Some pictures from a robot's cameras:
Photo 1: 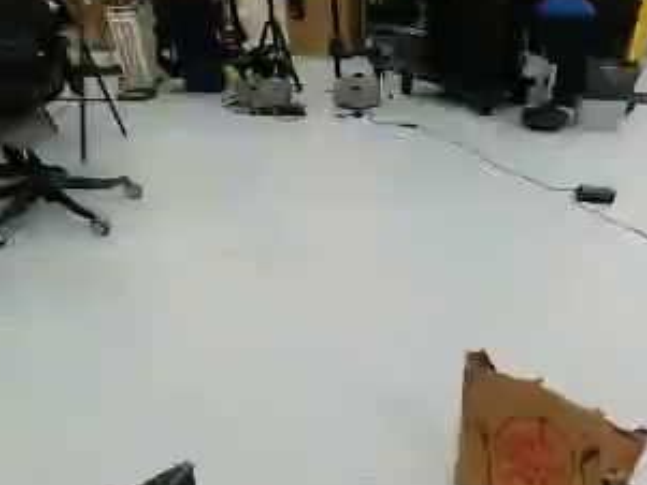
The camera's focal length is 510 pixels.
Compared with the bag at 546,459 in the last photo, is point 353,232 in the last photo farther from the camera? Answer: Yes
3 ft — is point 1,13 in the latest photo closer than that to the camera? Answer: No
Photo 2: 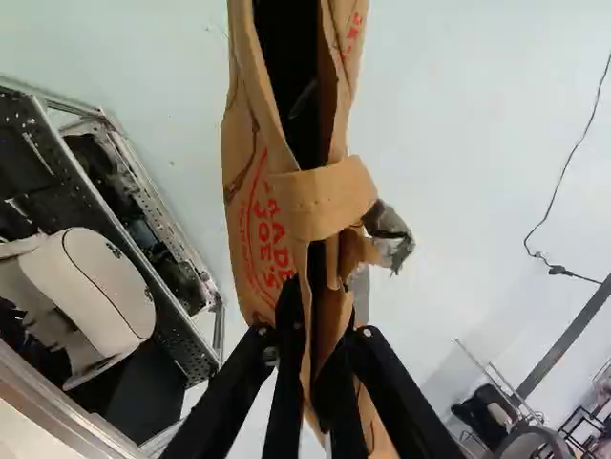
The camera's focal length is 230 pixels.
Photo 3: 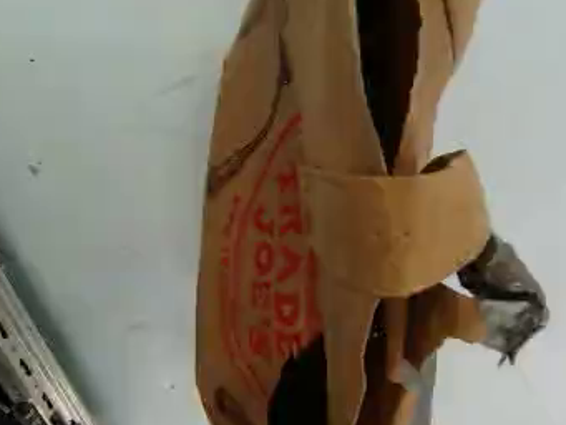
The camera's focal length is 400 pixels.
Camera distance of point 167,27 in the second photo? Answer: It's about 1.6 ft away.
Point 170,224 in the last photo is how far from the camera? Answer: 1.6 ft.
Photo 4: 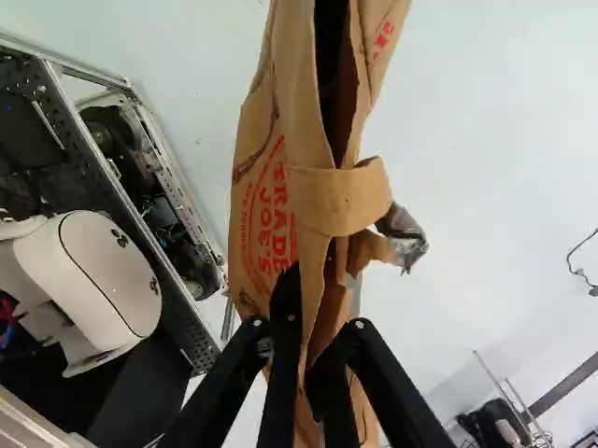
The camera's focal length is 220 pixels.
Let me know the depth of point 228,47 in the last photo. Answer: Somewhere near 1.6 ft.
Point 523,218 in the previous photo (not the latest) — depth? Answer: About 1.7 ft.
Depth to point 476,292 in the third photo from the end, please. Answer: Approximately 3.9 ft.
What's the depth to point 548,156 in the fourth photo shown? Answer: Its depth is about 2.5 ft.
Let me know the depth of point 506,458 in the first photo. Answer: Point 506,458 in the first photo sits about 3.1 ft away.
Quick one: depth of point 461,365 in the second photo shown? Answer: The depth is 4.5 ft.
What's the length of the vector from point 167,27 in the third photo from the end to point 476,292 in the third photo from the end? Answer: Just about 5.1 ft.
